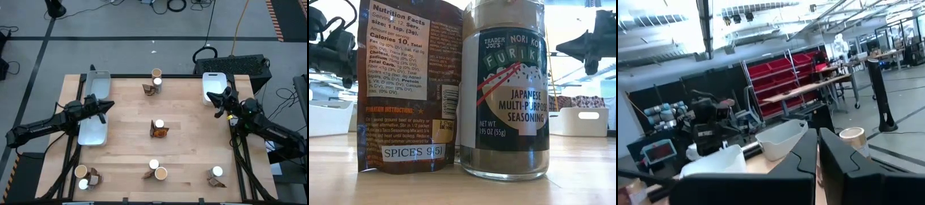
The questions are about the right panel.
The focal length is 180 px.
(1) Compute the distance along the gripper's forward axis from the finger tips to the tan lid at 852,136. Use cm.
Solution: 26.1 centimetres
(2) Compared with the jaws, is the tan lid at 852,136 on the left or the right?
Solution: right
